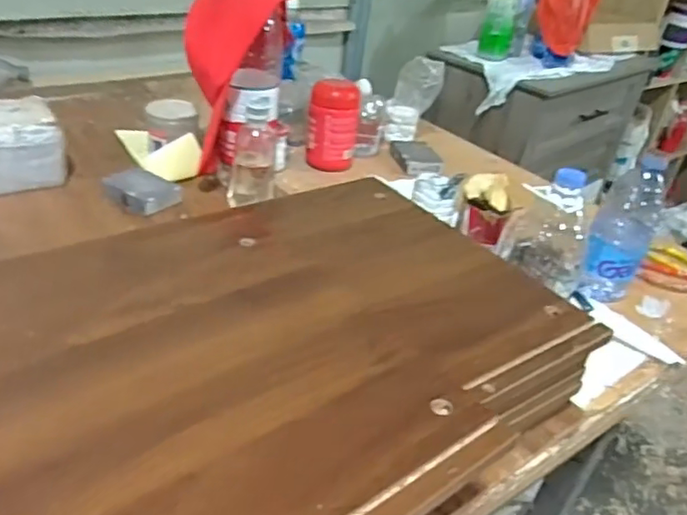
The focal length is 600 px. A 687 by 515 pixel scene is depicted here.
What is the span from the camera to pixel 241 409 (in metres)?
0.42

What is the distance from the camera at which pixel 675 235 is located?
7.273 feet

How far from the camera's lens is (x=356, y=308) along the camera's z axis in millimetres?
516

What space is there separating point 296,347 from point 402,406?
9.5 cm

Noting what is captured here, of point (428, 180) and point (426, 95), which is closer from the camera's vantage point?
point (428, 180)

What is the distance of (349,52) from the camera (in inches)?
73.13

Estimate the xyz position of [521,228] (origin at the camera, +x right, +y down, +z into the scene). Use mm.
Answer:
(226, -37, 783)

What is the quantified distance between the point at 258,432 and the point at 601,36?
7.546 feet

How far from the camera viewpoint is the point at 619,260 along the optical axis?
787mm

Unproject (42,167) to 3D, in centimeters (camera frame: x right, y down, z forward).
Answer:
(-45.2, -13.4, 88.4)

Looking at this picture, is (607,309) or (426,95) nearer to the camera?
(607,309)

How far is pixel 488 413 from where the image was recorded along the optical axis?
43.9 cm

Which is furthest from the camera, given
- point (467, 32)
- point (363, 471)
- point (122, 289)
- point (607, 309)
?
point (467, 32)

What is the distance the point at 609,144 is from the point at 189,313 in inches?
79.95

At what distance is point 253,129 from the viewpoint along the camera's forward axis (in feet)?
2.73

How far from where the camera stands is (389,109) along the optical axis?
118.0cm

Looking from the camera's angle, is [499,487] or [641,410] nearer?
[499,487]

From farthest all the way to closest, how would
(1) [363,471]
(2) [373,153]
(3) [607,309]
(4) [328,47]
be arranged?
(4) [328,47] > (2) [373,153] > (3) [607,309] > (1) [363,471]

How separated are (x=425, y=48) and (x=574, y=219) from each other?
1.61m

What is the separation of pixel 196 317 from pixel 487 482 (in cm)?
29.3

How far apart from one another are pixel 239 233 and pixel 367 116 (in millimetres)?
559

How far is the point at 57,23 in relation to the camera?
1401 millimetres

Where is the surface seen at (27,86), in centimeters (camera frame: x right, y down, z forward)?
(-69.3, -37.5, 128.9)
